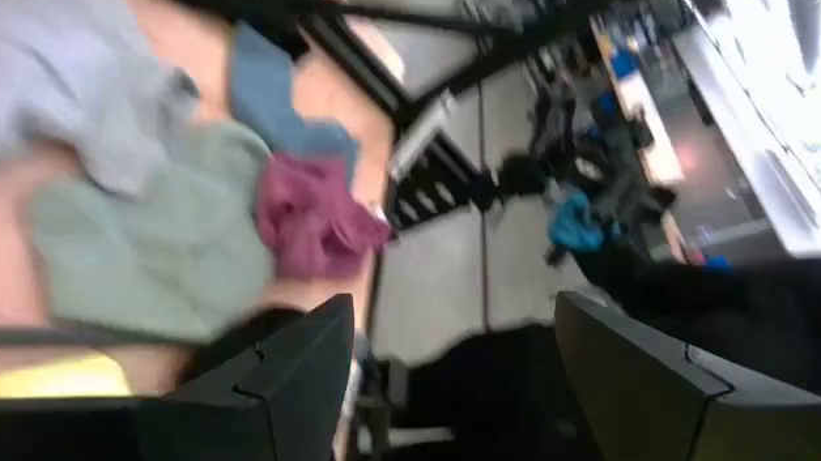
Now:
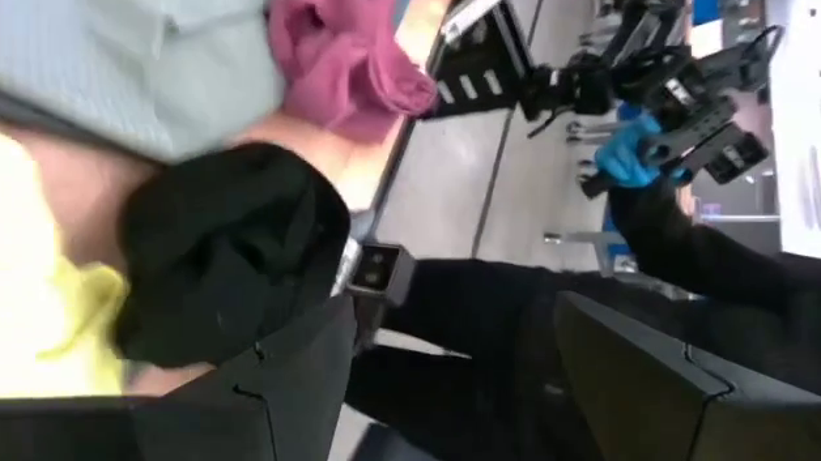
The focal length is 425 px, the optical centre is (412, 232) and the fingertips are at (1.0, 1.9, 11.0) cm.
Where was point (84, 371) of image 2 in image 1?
out of view
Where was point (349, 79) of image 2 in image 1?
[321, 239]
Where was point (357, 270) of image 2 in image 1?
[362, 386]
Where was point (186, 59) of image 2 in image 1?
[207, 265]
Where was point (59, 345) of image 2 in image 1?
out of view
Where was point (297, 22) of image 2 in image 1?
[276, 215]
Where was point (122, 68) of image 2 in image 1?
[166, 286]
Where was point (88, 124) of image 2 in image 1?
[151, 331]
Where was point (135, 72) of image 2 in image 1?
[174, 286]
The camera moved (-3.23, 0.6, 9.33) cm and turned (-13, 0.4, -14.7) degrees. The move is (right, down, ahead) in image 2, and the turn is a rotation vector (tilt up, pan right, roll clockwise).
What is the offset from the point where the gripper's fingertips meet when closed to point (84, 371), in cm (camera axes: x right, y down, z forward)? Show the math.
Same point in image 1: out of view, so can't triangulate
Estimated depth ≈ 17.5 cm
Right of the camera ≈ -13.7 cm
Down from the camera ≈ 5.8 cm
From the fingertips = (right, down, depth) − fingertips = (-13.7, 5.8, 17.5) − (1.0, 1.9, 11.0) = (-14.7, 3.9, 6.5) cm
Between the fingers? no
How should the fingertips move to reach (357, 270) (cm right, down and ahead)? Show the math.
Same point in image 1: (362, 386)
Lens distortion: small
Without the rotation = (362, 386) rotated by (13, -0.4, 14.7) degrees = (338, 268)
Disparity in x = 338 − 357 = -19 px
Pixels from centre = 338 − 412 = -74 px
Depth = (focal length × move right − pixels from centre × move ahead) / disparity = (425 × (-3.23) − (-74) × 9.33) / (-19) = (-1372.75 − (-690.42)) / (-19) = -682.33 / (-19) = 35.9 cm
Right of the camera = (x − centre x) × depth / focal length = (357 − 412) × 35.9 / 425 = -4.6 cm
Down from the camera = (y − centre y) × depth / focal length = (270 − 232) × 35.9 / 425 = 3.2 cm
From the fingertips = (right, down, depth) − fingertips = (-4.6, 3.2, 35.9) − (1.0, 1.9, 11.0) = (-5.6, 1.3, 24.9) cm
Between the fingers? no
